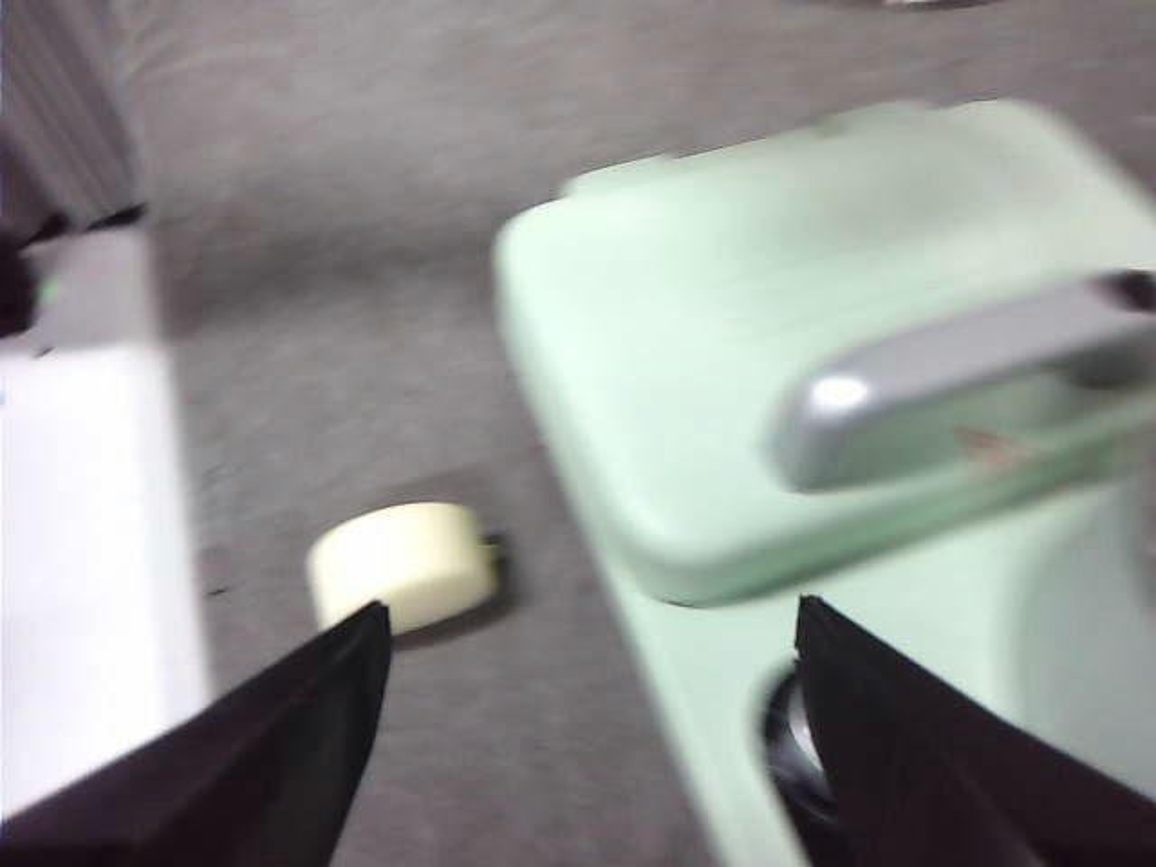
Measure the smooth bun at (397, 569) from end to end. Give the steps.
Physical size ≈ 6.5 cm
Endpoints: (311, 592), (488, 547)
Apparent size = √((488 - 311)² + (592 - 547)²) = 183 px
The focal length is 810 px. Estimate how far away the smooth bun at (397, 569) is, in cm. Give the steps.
Depth = focal length · physical size / apparent size = 810 · 6.5 / 183 = 28.8 cm
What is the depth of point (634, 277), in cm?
29.8
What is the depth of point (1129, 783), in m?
0.189
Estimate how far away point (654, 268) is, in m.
0.301
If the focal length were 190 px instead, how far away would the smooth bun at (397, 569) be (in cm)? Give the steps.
Depth = focal length · physical size / apparent size = 190 · 6.5 / 183 = 6.7 cm
